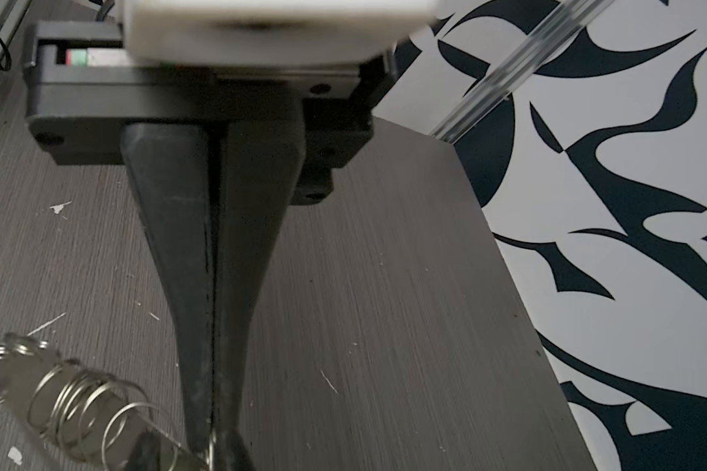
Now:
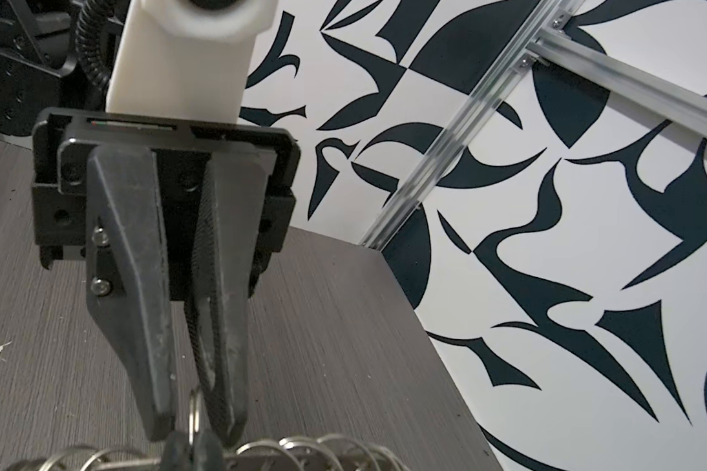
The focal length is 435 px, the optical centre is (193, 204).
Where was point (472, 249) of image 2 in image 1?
[565, 147]
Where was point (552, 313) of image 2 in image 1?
[649, 222]
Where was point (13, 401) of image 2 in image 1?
[76, 256]
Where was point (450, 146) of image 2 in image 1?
[563, 26]
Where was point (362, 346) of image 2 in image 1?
[421, 240]
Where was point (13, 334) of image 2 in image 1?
[72, 195]
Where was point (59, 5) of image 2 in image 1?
out of view
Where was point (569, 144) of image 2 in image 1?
out of view
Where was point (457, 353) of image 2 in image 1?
[523, 256]
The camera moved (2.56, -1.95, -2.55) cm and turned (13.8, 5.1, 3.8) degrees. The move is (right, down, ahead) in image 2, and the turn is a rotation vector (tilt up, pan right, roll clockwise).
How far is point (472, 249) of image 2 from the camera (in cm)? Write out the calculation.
In image 1: (565, 147)
Lens distortion: small
With the camera's turn undone = (565, 147) rotated by (-13.8, -5.1, -3.8) degrees = (499, 231)
Disparity in x = 499 - 472 = 27 px
Pixels from centre = 499 - 193 = 306 px
Depth = (focal length × move right - pixels from centre × move ahead) / disparity = (435 × 2.56 - 306 × (-2.55)) / 27 = (1113.6 - (-780.3)) / 27 = 1893.9 / 27 = 70.1 cm
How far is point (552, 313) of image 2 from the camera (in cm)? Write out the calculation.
In image 1: (649, 222)
Lens distortion: small
With the camera's turn undone = (649, 222) rotated by (-13.8, -5.1, -3.8) degrees = (590, 296)
Disparity in x = 590 - 552 = 38 px
Pixels from centre = 590 - 193 = 397 px
Depth = (focal length × move right - pixels from centre × move ahead) / disparity = (435 × 2.56 - 397 × (-2.55)) / 38 = (1113.6 - (-1012.35)) / 38 = 2125.95 / 38 = 55.9 cm
